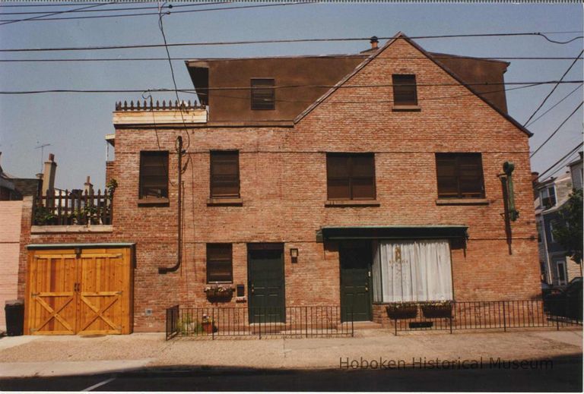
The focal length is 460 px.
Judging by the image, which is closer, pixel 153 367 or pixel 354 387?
pixel 354 387

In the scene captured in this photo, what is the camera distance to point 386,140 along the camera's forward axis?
16688 mm

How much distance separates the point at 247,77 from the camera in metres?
19.1

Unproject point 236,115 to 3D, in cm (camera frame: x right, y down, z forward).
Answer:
(-226, -334, 1886)

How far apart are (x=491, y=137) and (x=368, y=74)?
201 inches

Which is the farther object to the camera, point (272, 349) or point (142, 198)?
point (142, 198)

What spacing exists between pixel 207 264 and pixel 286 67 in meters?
8.94

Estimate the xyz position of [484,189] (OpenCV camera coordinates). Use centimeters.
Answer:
(702, -28, 1673)

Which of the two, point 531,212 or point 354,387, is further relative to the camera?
point 531,212

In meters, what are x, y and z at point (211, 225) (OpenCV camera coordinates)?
(-2.82, 0.98, 15.98)

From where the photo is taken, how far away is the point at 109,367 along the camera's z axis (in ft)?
35.2

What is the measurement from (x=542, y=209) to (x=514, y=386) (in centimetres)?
3345

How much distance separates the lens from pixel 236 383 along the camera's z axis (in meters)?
9.36

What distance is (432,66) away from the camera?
17.1m

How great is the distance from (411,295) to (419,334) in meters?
1.88

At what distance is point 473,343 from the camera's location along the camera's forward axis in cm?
1255

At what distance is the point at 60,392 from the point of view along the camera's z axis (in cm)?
855

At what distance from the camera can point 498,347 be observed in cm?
1202

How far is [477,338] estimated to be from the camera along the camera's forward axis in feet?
43.7

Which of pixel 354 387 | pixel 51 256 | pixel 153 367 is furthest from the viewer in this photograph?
pixel 51 256

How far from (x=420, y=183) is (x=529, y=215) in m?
4.12

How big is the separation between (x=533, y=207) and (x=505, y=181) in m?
1.45

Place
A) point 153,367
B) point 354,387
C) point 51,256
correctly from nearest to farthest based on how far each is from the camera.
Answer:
point 354,387 → point 153,367 → point 51,256
